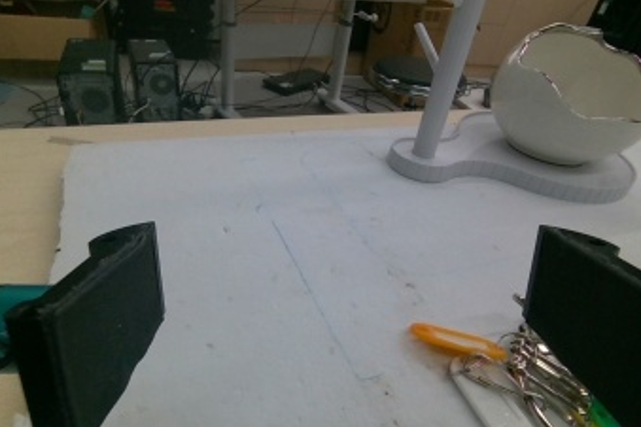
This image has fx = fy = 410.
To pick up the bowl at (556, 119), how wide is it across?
Approximately 13 cm.
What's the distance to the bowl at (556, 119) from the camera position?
Approximately 34 cm.
